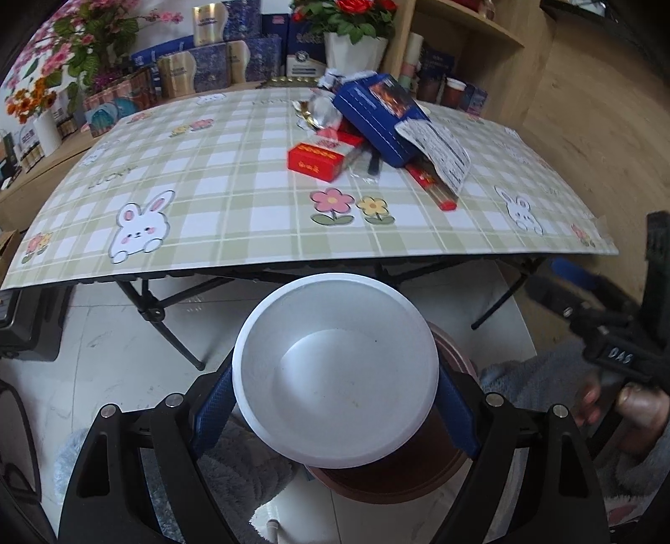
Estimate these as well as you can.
When you look at this photo, can you tell me which of the two, the white paper bowl at pixel (x=335, y=368) or the blue box at pixel (x=376, y=116), is positioned farther away from the camera that took it?
The blue box
Depth reading at the spot at pixel (x=418, y=142)?
Approximately 24.6 cm
Please determine whether the printed sheet at pixel (x=439, y=150) is closer to the camera than the red box at pixel (x=323, y=156).
No
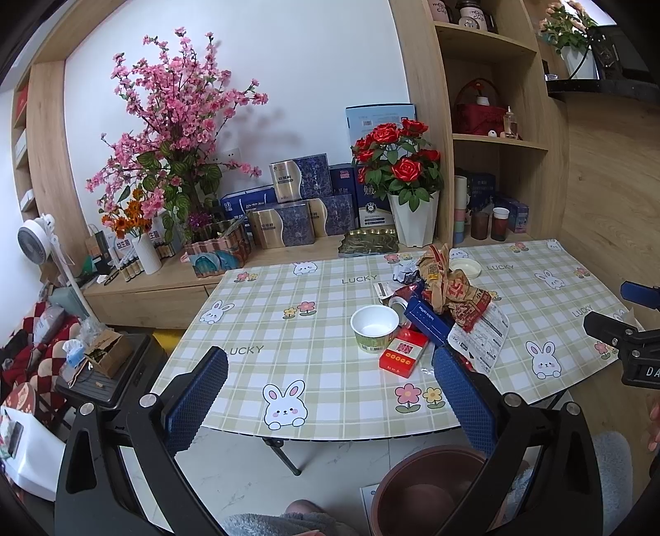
When you look at this photo, can you tell me which of the two, the checked tablecloth at pixel (x=289, y=330) or the flat white printed pack at pixel (x=483, y=340), is positioned farther away from the camera that took it?
The checked tablecloth
Depth reading at the dark blue box at pixel (x=427, y=322)?
Approximately 40.0 cm
Please determine whether the red carton at pixel (x=403, y=355) is closer to the camera than the white paper cup at pixel (x=374, y=328).
Yes
